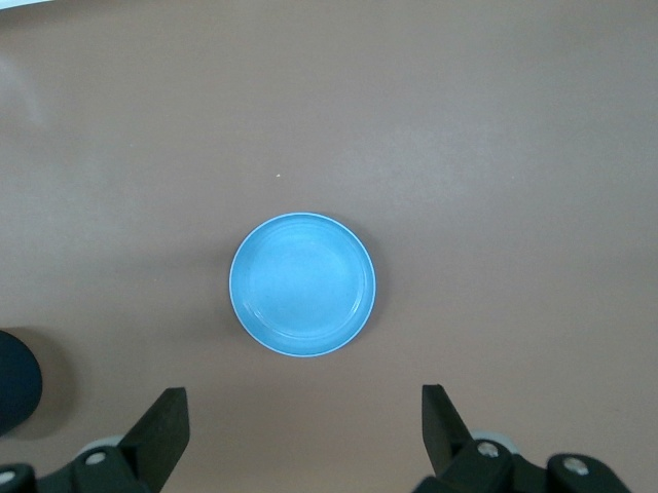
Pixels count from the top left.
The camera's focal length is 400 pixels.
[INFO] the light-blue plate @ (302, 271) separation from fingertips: 39 centimetres.
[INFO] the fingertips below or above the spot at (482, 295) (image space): Below.
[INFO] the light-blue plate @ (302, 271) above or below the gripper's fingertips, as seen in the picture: Above.
